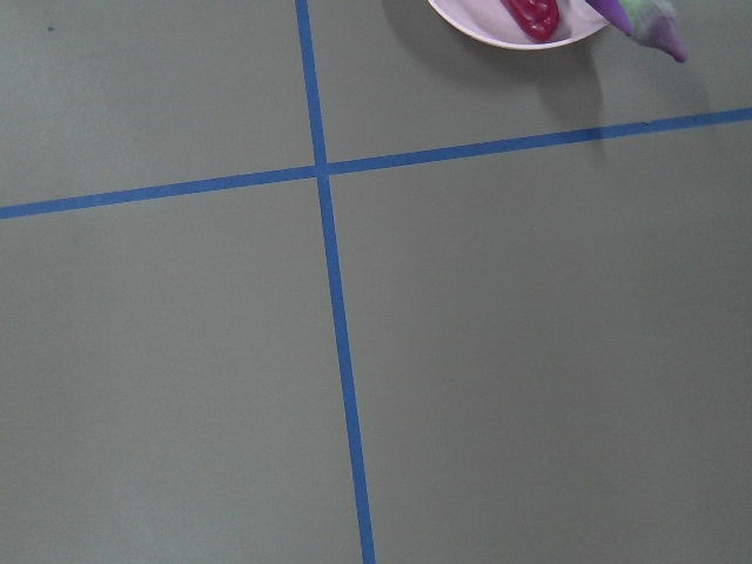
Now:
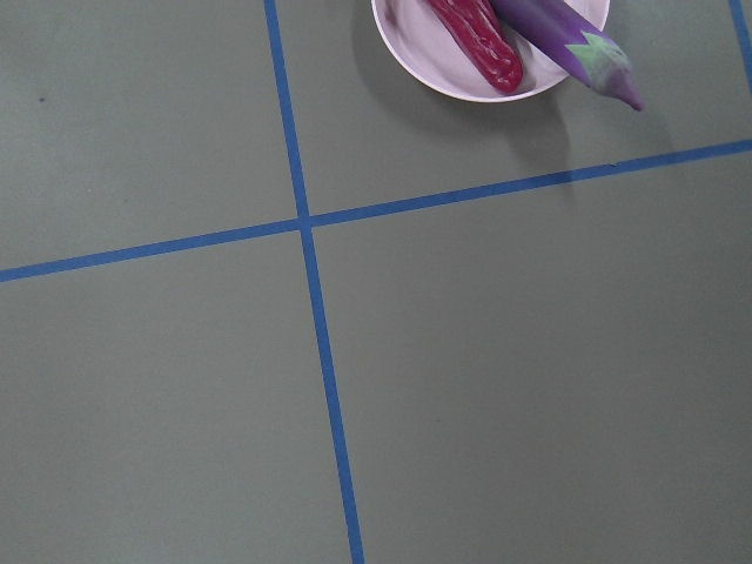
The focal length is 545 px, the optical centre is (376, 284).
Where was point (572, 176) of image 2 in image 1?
[603, 133]
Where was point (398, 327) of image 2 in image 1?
[415, 282]
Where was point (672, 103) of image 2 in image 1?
[712, 61]
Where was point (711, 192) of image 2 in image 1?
[747, 156]
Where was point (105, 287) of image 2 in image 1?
[112, 228]
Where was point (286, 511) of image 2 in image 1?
[291, 465]
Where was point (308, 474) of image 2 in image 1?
[316, 428]
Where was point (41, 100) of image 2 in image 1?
[50, 29]
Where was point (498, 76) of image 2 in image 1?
[533, 22]
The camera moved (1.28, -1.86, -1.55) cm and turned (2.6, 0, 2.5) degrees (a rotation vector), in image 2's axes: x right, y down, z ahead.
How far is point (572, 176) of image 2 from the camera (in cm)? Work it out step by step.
In image 1: (603, 133)
Lens distortion: small
Corrected for the turn = (603, 133) rotated by (-2.6, 0, -2.5) degrees = (594, 150)
Shift in y = 150 - 176 = -26 px
Pixels from centre = 150 - 284 = -134 px
Depth = (focal length * move down - pixels from centre * move ahead) / shift = (545 * (-1.86) - (-134) * (-1.55)) / (-26) = (-1013.7 - 207.7) / (-26) = -1221.4 / (-26) = 47.0 cm
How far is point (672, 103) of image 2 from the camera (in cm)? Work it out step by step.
In image 1: (712, 61)
Lens distortion: small
Corrected for the turn = (712, 61) rotated by (-2.6, 0, -2.5) degrees = (697, 75)
Shift in y = 75 - 103 = -28 px
Pixels from centre = 75 - 284 = -209 px
Depth = (focal length * move down - pixels from centre * move ahead) / shift = (545 * (-1.86) - (-209) * (-1.55)) / (-28) = (-1013.7 - 323.95) / (-28) = -1337.65 / (-28) = 47.8 cm
